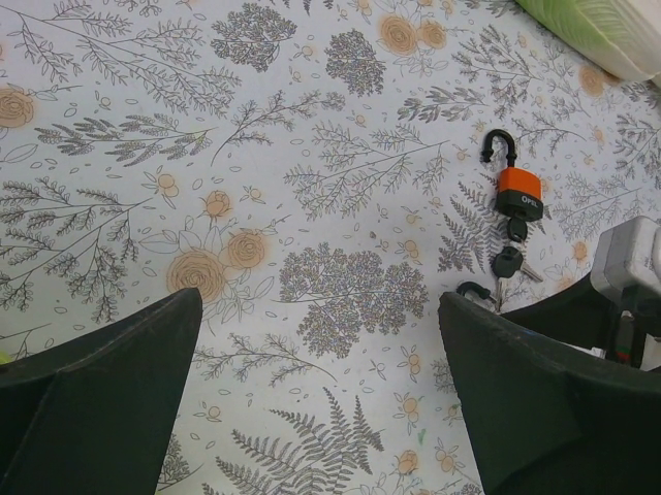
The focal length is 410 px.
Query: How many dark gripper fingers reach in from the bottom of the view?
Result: Two fingers
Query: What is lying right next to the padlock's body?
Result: A set of keys with black heads is next to it.
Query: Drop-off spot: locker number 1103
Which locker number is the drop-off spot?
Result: The drop-off spot is locker number 1103.
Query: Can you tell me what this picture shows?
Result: A gripper is held over a white surface printed with flowers and leaves, with an open orange and black padlock, some keys and part of a pale green leafy vegetable on it.
Query: Sideways adjustment for the orange padlock at (520, 193)? Reply in plain English.
Result: The off-center distance of the orange padlock at (520, 193) from the gripper centerline is 184 mm to the right.
